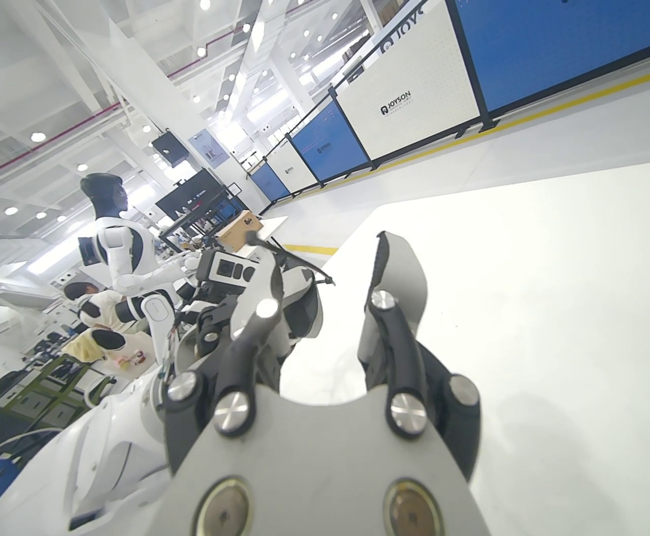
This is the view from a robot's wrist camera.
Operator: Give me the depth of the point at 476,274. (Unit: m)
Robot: The depth is 0.330 meters.
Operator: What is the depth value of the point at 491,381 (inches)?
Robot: Maybe 9.2 inches.
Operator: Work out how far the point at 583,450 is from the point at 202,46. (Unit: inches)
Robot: They're about 236.3 inches apart.
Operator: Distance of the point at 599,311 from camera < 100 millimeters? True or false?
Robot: False.
